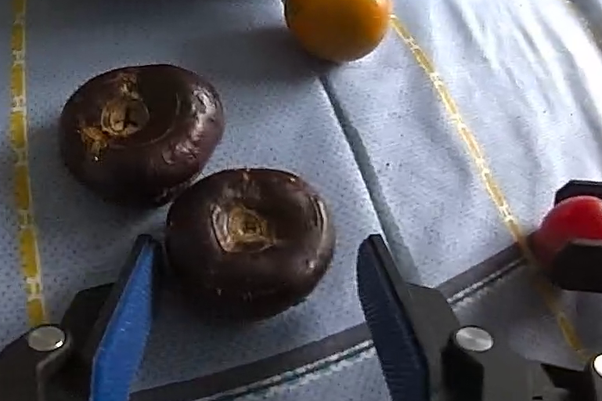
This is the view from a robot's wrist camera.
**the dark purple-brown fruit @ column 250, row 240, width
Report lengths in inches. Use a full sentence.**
In reality, the dark purple-brown fruit @ column 250, row 240 is 1.6 inches wide.

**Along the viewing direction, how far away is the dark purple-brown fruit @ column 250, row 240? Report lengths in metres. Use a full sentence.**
From where the picture was taken, the dark purple-brown fruit @ column 250, row 240 is about 0.115 metres away.

